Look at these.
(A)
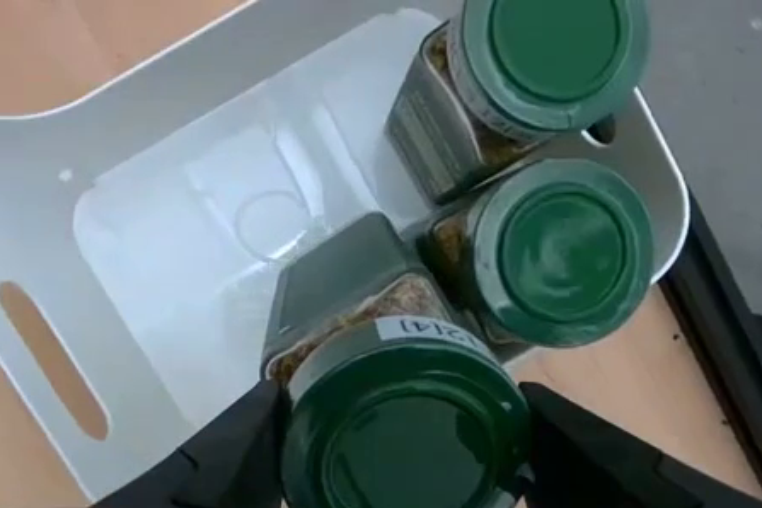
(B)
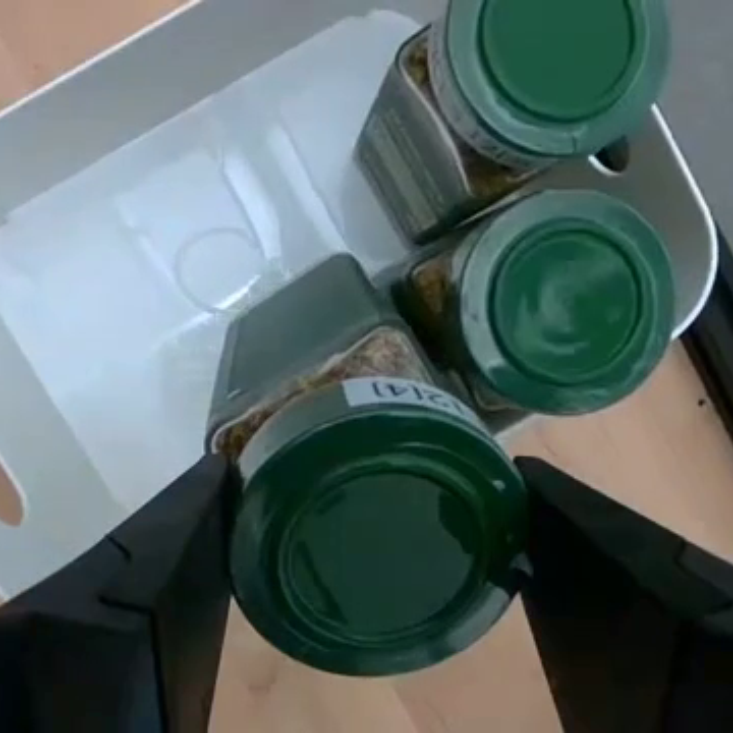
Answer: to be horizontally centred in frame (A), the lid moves left.
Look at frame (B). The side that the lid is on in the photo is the right.
